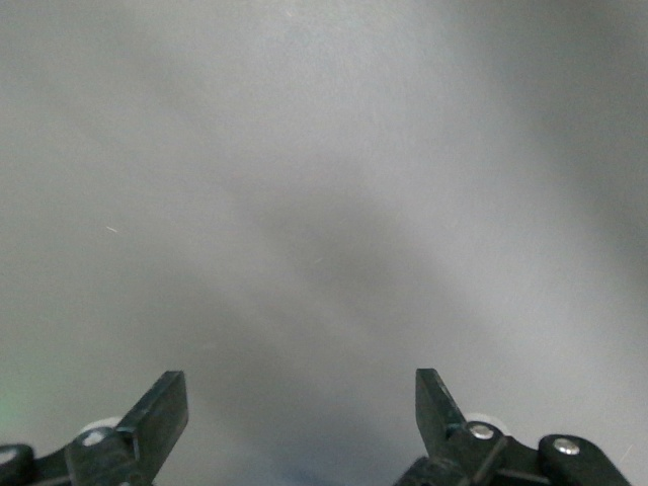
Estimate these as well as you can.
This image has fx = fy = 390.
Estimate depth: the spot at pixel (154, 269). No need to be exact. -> about 41cm
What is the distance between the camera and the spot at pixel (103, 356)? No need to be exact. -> about 44cm
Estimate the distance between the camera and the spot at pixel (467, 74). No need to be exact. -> about 33cm
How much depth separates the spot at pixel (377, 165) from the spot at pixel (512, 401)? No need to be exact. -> about 7cm
